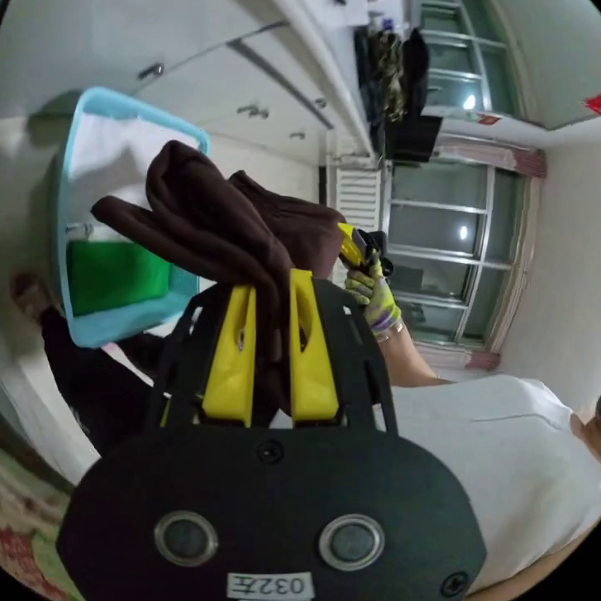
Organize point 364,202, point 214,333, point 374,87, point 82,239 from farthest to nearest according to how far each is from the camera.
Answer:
point 364,202 > point 374,87 > point 82,239 > point 214,333

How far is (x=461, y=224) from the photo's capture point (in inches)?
86.21

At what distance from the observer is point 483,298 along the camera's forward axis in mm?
2401

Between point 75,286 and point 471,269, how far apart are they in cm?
322.7

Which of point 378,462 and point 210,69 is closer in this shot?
point 378,462

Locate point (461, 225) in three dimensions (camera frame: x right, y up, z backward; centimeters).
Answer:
(182.9, 78.0, -219.3)

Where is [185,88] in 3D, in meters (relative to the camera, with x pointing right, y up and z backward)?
(-0.292, 0.548, -0.396)

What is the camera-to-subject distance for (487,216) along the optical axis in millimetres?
2031

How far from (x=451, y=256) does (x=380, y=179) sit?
1223mm

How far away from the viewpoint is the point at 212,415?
0.064 metres

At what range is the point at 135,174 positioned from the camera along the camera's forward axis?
0.437m

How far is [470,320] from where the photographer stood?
2.572 meters

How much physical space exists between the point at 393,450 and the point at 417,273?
2945 millimetres

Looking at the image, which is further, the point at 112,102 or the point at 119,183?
the point at 119,183

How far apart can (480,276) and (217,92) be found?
9.854 feet

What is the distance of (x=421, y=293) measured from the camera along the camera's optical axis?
2724 millimetres

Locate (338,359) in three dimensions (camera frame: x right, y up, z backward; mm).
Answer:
(13, -21, -81)

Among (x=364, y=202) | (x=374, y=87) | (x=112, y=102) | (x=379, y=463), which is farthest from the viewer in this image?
(x=364, y=202)

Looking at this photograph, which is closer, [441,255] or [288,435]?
[288,435]

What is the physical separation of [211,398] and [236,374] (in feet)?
0.038

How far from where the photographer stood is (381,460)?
0.051 m

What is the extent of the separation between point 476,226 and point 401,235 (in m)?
0.917

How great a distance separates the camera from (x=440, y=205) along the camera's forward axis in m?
2.175
